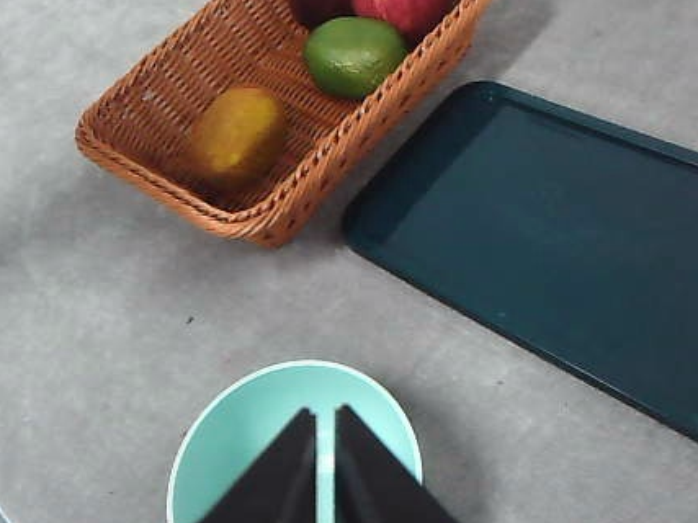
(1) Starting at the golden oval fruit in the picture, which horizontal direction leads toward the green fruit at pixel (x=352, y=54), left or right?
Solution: right
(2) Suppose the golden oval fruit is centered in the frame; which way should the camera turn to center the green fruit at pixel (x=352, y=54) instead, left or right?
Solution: right
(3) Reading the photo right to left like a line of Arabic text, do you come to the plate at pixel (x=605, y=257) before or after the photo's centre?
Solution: before
